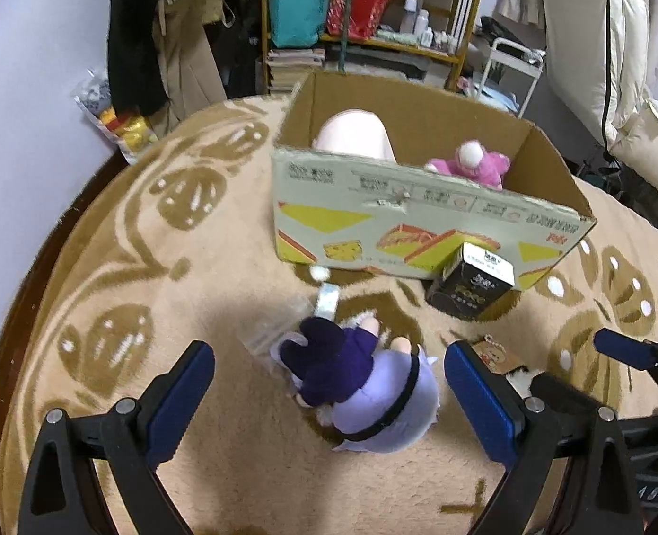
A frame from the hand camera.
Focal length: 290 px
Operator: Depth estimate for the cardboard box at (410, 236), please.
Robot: 0.193 m
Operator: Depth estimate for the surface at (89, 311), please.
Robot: 0.205 m
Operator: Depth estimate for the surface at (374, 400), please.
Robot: 0.146 m
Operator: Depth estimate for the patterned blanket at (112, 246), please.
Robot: 0.249 m
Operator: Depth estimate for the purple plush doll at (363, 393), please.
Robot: 0.149 m
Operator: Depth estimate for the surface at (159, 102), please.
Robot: 0.721 m
